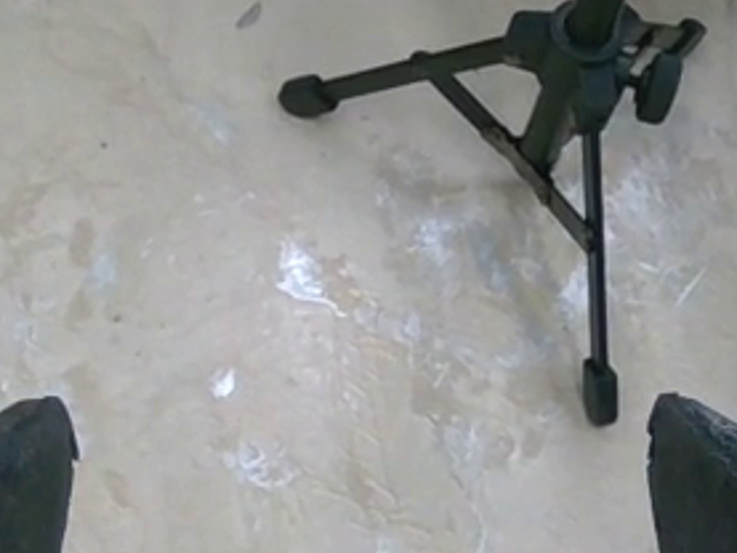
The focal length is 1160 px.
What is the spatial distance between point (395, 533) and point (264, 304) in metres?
0.09

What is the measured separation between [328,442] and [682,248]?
14.9 centimetres

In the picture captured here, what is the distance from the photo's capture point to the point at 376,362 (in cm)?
39.8

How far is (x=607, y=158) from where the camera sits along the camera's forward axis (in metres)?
0.44

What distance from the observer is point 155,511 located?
373 millimetres

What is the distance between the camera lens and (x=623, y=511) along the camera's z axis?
0.38 m

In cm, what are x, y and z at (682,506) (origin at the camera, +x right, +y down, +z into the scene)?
(3.7, 2.7, 13.7)

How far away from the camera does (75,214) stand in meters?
0.41

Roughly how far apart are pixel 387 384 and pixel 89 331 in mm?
104

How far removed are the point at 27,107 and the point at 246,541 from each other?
181 millimetres

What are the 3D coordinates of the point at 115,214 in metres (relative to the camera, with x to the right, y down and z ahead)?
(-0.091, -0.022, 0.414)

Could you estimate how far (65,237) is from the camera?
0.41m

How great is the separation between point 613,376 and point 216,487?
0.448 ft

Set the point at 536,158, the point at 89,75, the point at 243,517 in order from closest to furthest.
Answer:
the point at 243,517 < the point at 536,158 < the point at 89,75

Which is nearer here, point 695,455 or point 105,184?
point 695,455

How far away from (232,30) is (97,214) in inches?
3.63

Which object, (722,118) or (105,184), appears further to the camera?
(722,118)

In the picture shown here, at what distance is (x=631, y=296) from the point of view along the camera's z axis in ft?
1.36

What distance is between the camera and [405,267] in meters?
0.41

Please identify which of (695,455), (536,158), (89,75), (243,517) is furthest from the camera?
(89,75)

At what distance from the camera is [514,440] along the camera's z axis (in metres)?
0.39

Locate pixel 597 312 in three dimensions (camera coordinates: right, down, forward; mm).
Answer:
(76, 12, 387)
